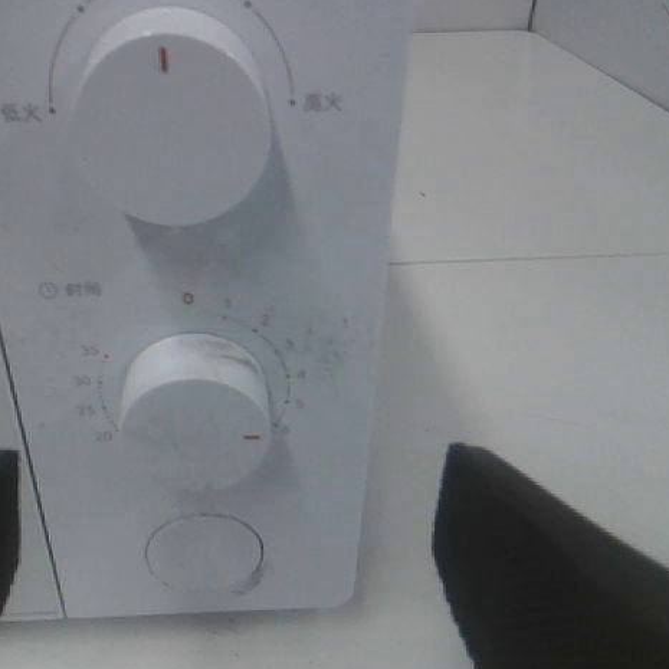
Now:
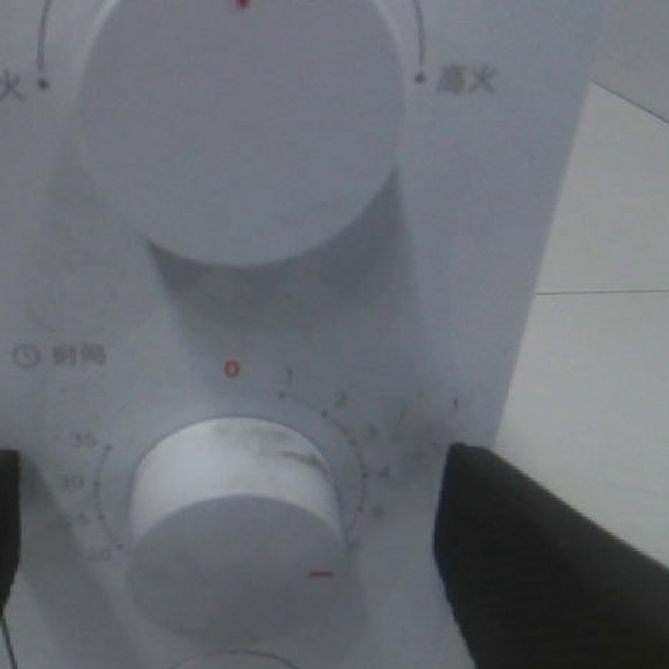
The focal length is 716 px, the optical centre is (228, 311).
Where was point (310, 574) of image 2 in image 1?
[243, 438]
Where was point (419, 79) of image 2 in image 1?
[292, 103]
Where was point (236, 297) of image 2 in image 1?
[186, 248]
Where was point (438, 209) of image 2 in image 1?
[316, 186]
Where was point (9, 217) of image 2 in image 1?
[34, 197]
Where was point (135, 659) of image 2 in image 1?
[134, 519]
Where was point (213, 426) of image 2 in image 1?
[177, 339]
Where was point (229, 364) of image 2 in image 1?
[186, 295]
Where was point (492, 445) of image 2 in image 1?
[373, 351]
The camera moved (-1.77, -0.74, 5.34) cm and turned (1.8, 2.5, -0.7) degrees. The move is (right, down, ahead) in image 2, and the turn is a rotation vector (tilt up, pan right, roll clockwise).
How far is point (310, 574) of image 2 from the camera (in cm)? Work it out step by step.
Match in image 1: (243, 438)
Lens distortion: small
Corrected for the turn = (243, 438) rotated by (-1.8, -2.5, 0.7) degrees = (210, 461)
Shift in y = 461 - 574 = -113 px
Pixels from centre = 461 - 311 = 150 px
Depth = (focal length * move down - pixels from centre * move ahead) / shift = (716 * (-0.74) - 150 * 5.34) / (-113) = (-529.84 - 801) / (-113) = -1330.84 / (-113) = 11.8 cm
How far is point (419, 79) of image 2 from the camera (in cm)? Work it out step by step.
Match in image 1: (292, 103)
Lens distortion: small
Corrected for the turn = (292, 103) rotated by (-1.8, -2.5, 0.7) degrees = (263, 128)
Shift in x = 263 - 419 = -156 px
Pixels from centre = 263 - 228 = 35 px
Depth = (focal length * move right - pixels from centre * move ahead) / shift = (716 * (-1.77) - 35 * 5.34) / (-156) = (-1267.32 - 186.9) / (-156) = -1454.22 / (-156) = 9.3 cm
